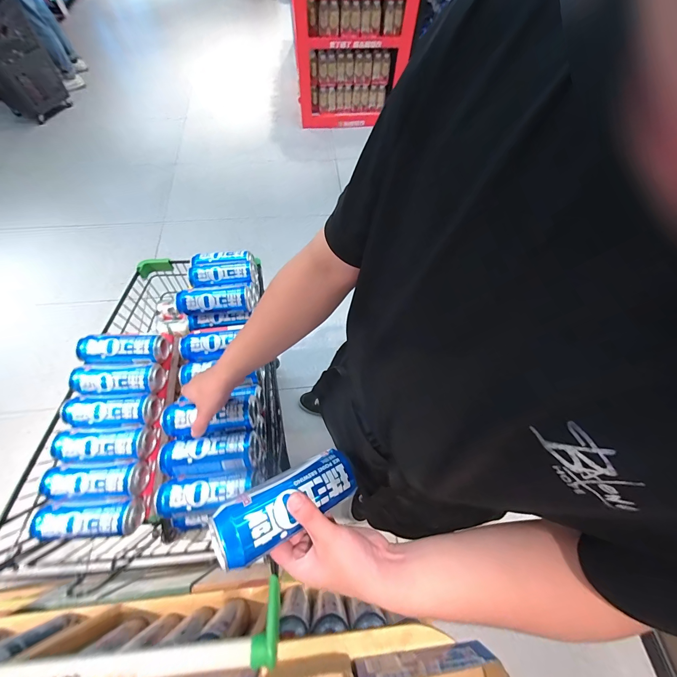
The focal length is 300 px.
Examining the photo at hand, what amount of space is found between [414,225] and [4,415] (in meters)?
2.07

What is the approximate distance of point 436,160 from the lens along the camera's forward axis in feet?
0.71

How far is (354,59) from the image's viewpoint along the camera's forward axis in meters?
2.17

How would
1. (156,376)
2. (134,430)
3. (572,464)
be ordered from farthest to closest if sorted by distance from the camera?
(156,376) → (134,430) → (572,464)

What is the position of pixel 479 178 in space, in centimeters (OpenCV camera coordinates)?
(9.4, -10.7, 20.0)

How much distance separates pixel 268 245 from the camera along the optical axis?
2088 millimetres

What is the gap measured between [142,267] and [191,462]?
0.64 m

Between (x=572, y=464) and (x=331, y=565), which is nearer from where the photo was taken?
(x=572, y=464)

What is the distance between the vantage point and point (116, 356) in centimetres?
64.5

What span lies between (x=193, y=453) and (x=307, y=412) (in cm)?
90.0

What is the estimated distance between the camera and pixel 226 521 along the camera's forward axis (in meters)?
0.31

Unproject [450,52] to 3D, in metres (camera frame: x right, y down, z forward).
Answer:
(0.073, -0.187, 0.196)

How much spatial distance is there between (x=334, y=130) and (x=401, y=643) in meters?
2.80

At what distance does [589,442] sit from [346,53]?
9.502ft

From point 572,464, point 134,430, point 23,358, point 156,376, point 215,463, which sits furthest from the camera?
point 23,358

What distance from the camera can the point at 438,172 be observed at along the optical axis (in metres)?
0.22

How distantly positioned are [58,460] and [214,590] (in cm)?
54.5

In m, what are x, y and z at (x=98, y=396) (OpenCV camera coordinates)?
(-0.496, 0.120, 0.618)

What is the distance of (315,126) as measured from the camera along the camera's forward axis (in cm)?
244.2

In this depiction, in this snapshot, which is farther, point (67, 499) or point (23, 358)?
point (23, 358)

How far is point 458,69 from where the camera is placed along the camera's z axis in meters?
0.20

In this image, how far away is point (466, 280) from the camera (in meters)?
0.23

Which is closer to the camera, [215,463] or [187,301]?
[215,463]
